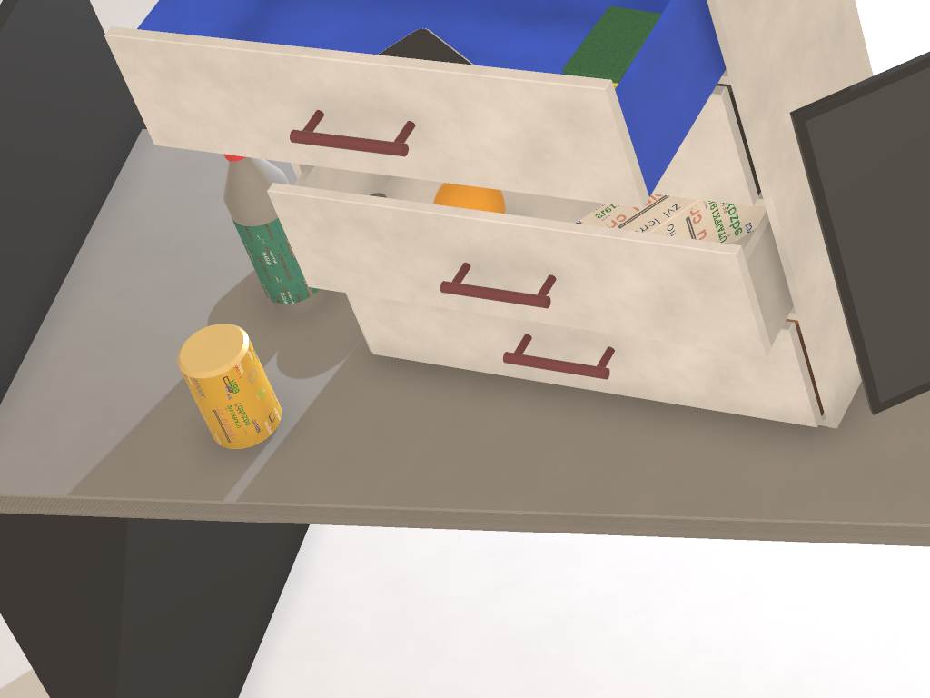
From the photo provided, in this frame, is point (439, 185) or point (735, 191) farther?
point (439, 185)

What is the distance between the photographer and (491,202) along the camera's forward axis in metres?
2.85

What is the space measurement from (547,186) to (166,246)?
0.89 meters

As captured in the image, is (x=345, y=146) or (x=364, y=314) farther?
(x=364, y=314)

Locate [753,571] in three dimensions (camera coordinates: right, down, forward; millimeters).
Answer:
(341, 263, 3571)

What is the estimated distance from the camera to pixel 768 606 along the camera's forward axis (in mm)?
3525

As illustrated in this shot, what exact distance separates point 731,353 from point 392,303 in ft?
1.21

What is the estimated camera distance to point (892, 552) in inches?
139.05

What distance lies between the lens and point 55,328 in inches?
126.53

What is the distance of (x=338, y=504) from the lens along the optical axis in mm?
2905

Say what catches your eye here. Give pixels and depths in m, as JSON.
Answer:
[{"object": "bottle", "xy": [266, 234], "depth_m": 3.046}]

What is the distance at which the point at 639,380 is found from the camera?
112.47 inches

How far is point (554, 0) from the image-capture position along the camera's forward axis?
8.615ft

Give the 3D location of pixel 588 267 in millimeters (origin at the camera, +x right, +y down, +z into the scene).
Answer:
(110, -72, 2688)

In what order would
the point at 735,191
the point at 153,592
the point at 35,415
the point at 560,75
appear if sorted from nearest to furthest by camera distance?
the point at 560,75 < the point at 735,191 < the point at 35,415 < the point at 153,592

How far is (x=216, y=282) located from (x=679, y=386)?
59.6cm

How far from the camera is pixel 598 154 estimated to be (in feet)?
7.87

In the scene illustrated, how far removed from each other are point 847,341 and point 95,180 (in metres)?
0.95
